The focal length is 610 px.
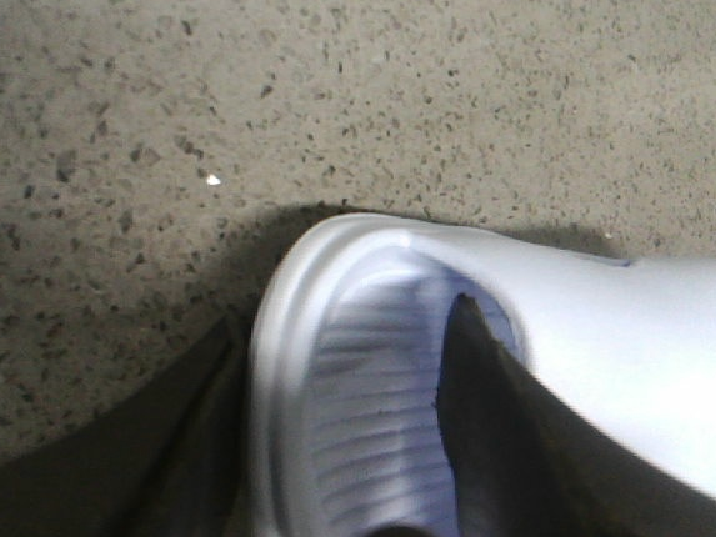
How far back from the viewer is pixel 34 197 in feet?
0.355

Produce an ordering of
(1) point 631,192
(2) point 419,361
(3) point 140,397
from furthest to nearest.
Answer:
1. (1) point 631,192
2. (2) point 419,361
3. (3) point 140,397

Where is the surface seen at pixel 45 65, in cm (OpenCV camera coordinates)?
(-5.6, -3.7, 11.0)

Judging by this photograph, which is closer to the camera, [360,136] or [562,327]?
[562,327]

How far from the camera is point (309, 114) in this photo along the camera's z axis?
139mm

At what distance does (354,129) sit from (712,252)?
166 mm

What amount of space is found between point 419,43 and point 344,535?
0.118 m

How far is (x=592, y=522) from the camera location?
0.226 feet

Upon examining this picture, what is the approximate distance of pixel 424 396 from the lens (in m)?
0.135

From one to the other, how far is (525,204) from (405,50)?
0.188 feet

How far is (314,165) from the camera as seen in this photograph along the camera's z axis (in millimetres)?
140

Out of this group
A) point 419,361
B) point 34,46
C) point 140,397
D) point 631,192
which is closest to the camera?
point 140,397

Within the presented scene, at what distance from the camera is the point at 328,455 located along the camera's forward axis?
4.89 inches

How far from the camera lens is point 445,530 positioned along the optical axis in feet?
0.441

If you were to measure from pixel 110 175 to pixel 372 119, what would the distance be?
6.4 centimetres

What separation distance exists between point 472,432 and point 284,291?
0.140ft

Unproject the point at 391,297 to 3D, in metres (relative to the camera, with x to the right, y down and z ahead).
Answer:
(0.007, 0.006, 0.131)

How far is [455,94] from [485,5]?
0.031 metres

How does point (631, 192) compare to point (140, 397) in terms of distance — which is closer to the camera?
point (140, 397)

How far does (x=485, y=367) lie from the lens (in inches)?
4.12

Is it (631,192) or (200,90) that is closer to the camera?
(200,90)

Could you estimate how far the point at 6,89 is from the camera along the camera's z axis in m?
0.106

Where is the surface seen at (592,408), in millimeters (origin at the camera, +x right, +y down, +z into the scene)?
(48, 28, 127)
